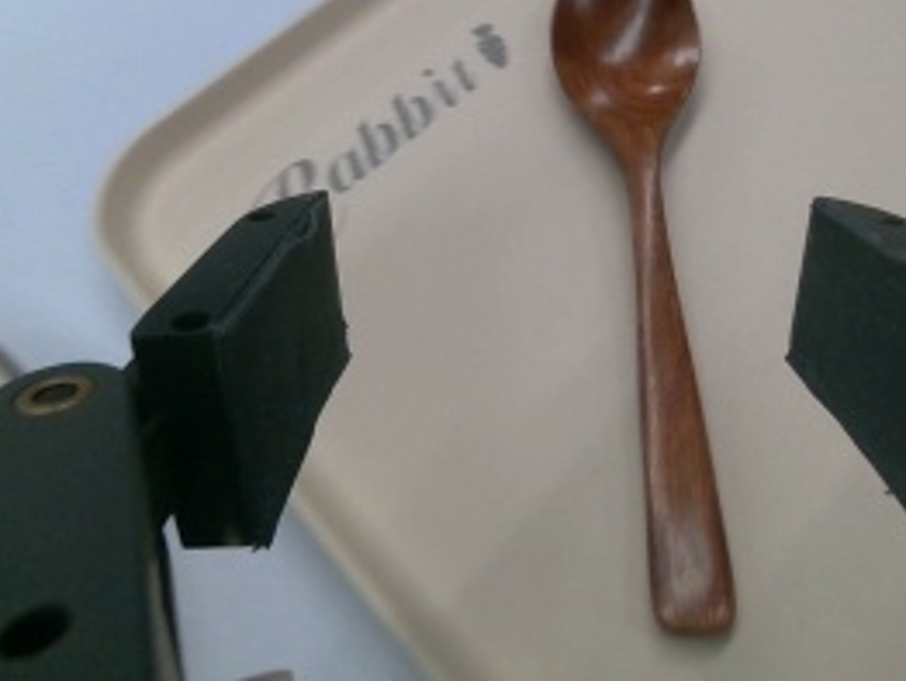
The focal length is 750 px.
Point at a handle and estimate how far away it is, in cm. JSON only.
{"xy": [693, 603], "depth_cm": 14.4}
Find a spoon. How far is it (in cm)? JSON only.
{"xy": [624, 32], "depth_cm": 20.9}
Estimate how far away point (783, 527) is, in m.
0.15
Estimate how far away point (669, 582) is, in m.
0.15
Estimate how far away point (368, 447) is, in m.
0.17
